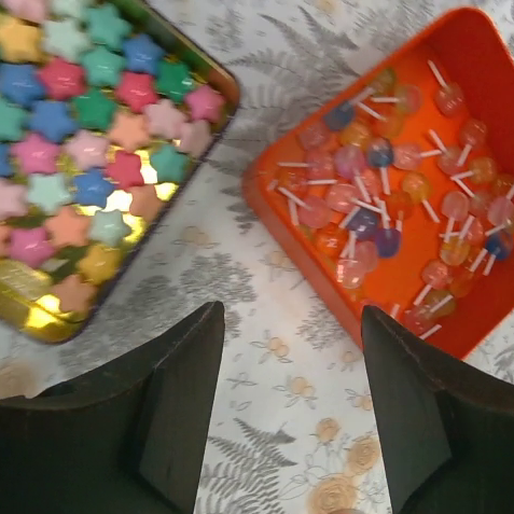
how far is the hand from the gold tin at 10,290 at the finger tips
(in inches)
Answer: approx. 7.2 in
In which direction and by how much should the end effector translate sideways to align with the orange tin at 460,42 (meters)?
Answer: 0.113 m to the right
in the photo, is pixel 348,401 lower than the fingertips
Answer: yes
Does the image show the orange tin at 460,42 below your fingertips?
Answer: no
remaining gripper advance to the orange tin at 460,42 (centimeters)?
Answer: approx. 21.7 cm
